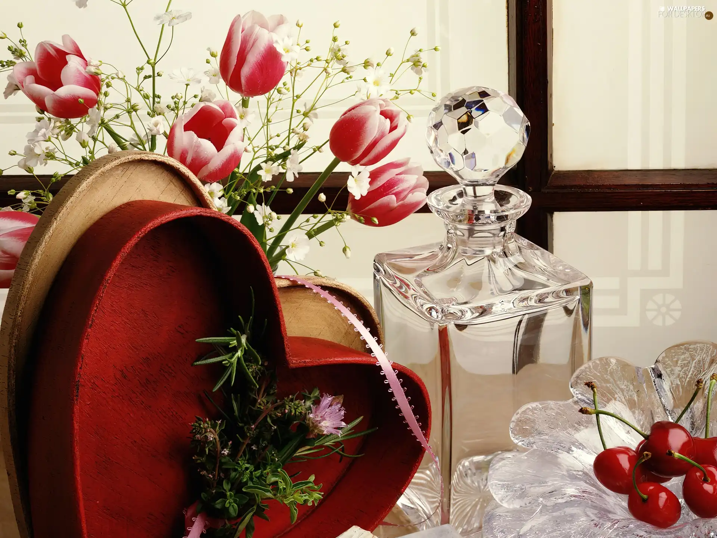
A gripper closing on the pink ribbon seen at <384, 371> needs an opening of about 0.008 m.
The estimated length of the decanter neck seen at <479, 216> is 0.050 m.
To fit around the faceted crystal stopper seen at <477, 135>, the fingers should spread 0.050 m.
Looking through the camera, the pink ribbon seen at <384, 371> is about 0.479 m away.
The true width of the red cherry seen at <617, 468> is 0.023 m.
